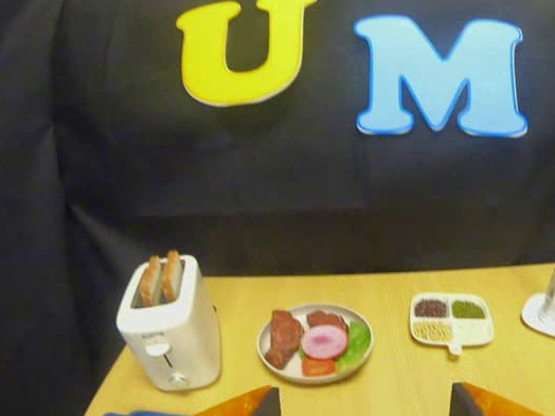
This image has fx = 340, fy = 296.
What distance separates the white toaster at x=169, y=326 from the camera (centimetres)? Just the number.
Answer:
41.5
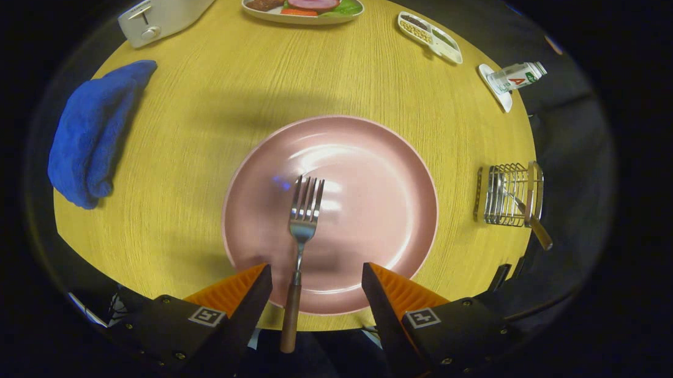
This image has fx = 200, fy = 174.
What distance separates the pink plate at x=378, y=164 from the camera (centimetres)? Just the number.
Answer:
19.1
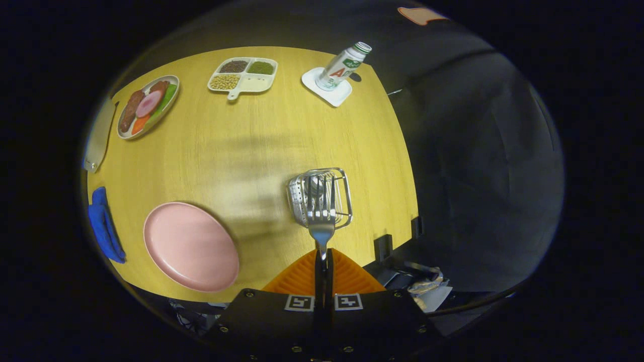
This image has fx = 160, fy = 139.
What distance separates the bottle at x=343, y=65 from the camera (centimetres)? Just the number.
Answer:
28.5
